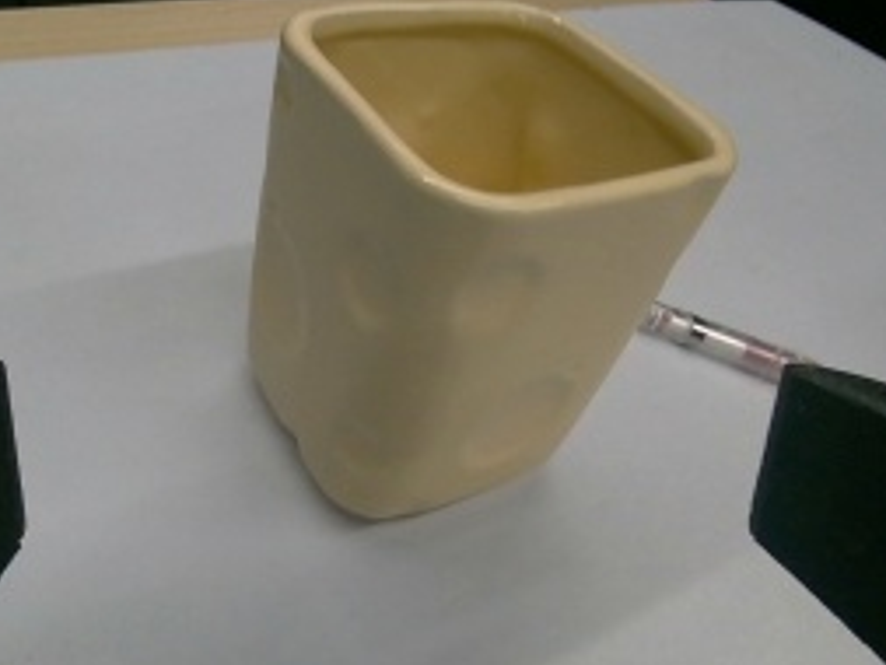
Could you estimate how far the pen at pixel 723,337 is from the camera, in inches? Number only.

11.1

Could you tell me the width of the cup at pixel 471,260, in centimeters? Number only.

9.9

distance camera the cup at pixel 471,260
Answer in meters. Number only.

0.141

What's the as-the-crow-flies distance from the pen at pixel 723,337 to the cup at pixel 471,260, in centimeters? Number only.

18.4

